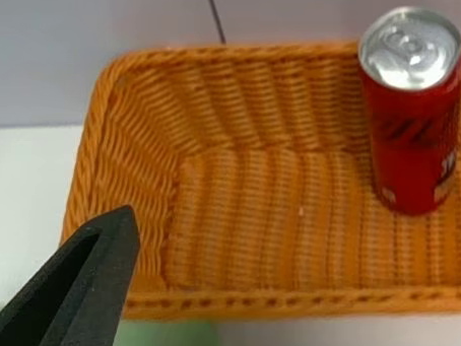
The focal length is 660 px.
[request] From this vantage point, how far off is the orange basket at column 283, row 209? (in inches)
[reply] 19.2
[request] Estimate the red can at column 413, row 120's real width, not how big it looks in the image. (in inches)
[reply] 2.1
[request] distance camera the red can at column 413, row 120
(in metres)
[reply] 0.362
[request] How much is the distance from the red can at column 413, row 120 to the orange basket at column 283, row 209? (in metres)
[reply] 0.155
